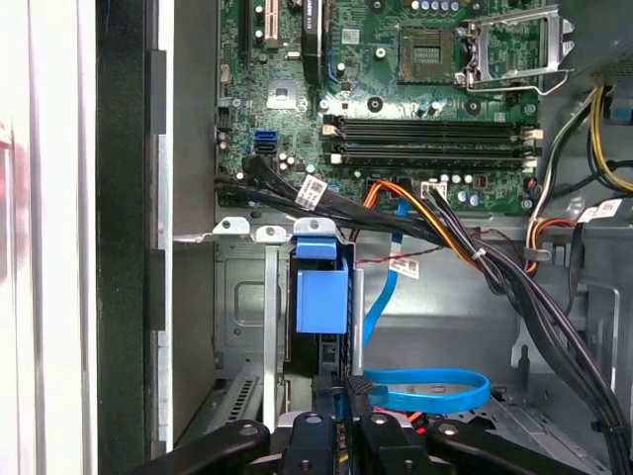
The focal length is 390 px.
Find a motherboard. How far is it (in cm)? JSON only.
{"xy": [354, 93], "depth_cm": 30.0}
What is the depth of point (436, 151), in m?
0.292
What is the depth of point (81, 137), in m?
0.321
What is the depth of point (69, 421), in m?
0.330
